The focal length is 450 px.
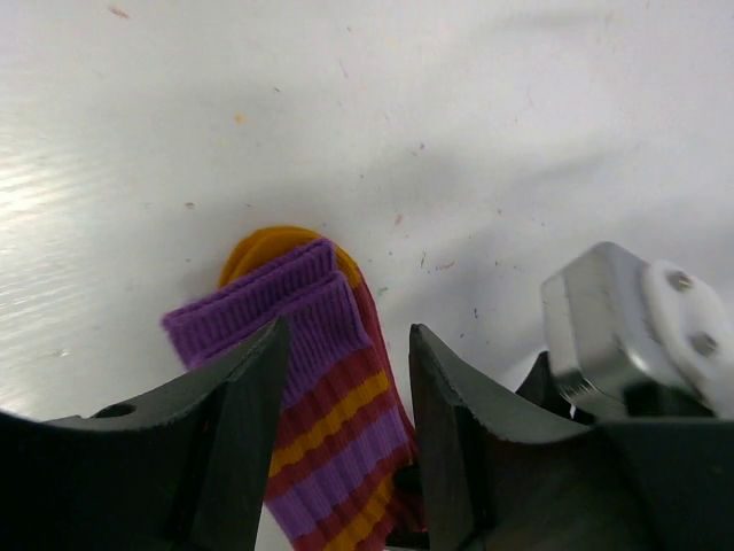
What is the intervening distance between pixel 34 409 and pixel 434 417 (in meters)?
0.160

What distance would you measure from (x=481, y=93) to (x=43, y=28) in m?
0.208

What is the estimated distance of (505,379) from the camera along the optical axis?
0.291 m

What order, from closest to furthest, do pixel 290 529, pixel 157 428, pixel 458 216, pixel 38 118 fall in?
pixel 157 428 → pixel 38 118 → pixel 290 529 → pixel 458 216

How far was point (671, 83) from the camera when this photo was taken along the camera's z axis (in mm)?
348

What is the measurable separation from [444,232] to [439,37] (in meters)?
0.105

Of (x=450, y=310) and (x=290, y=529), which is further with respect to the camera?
(x=450, y=310)

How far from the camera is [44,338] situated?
0.169 m

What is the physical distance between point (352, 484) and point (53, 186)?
7.04 inches

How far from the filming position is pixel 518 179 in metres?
0.279

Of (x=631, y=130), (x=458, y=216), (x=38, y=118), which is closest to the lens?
(x=38, y=118)

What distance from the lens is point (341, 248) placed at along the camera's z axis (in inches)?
8.65

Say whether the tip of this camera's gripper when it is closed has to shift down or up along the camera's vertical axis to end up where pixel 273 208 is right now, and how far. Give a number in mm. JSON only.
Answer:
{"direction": "up", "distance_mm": 50}

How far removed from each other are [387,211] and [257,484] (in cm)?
15.6

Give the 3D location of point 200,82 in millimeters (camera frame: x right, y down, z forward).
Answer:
(-69, -82, 186)

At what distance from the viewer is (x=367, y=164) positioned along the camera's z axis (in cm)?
22.7

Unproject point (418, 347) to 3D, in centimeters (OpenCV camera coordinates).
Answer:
(1.5, 2.0, 12.9)

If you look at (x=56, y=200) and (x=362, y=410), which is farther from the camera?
(x=362, y=410)

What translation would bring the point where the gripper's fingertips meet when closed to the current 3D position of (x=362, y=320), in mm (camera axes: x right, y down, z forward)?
(5, 3, 65)

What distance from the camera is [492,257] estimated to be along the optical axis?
274mm

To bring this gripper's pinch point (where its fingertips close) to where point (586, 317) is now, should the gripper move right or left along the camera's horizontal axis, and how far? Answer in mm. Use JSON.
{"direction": "right", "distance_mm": 60}

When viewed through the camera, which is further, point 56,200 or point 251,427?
point 56,200

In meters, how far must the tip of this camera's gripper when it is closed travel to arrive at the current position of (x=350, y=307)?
0.053

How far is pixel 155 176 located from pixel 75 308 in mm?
60

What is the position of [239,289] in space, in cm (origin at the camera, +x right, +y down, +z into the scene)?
(-4.9, 0.4, 17.4)

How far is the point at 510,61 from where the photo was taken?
10.49 inches

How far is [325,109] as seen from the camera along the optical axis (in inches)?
8.40
